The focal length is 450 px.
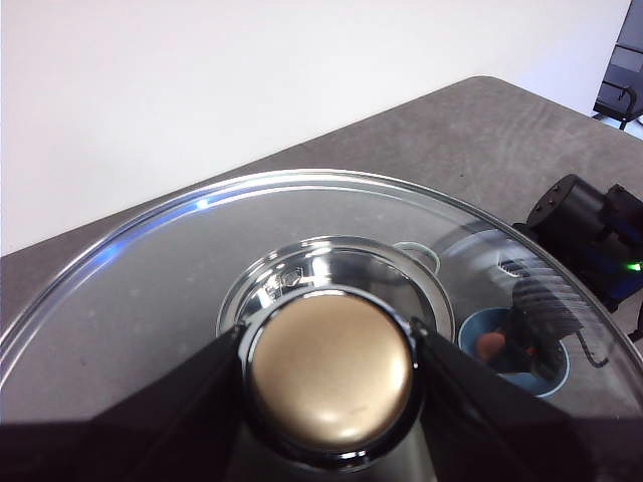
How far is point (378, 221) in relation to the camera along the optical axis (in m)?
0.19

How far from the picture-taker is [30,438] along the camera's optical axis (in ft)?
0.18

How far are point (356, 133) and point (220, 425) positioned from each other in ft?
3.05

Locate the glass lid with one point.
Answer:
[151, 300]

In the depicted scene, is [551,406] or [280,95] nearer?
[551,406]

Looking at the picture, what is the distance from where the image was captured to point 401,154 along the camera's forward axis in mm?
914

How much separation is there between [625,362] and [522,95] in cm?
104.2

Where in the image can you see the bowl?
(524, 382)

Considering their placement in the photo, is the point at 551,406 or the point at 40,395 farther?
the point at 40,395

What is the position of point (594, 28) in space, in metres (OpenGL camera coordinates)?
(0.789, 0.634, -1.359)

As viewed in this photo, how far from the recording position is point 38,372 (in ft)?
0.51

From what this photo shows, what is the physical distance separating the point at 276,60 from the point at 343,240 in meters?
0.73

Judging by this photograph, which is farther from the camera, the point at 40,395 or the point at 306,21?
the point at 306,21

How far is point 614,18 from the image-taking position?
4.571 ft

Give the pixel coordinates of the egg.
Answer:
(489, 343)

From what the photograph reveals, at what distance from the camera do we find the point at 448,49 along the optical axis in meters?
1.06

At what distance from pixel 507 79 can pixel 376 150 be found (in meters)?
0.57

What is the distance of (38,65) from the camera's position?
63.4cm

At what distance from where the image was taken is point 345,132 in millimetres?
990

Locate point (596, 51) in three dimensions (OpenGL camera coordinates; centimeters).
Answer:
(83.8, 59.6, -143.5)
